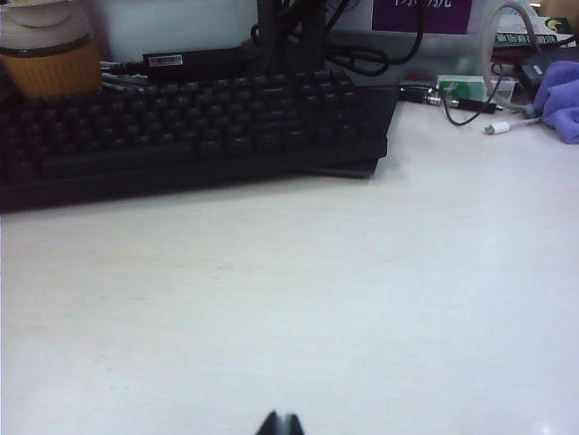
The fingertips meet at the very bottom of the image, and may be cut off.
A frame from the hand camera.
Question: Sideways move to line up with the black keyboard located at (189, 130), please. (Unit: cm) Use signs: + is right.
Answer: -11.2

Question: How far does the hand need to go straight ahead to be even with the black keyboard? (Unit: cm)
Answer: 32.0

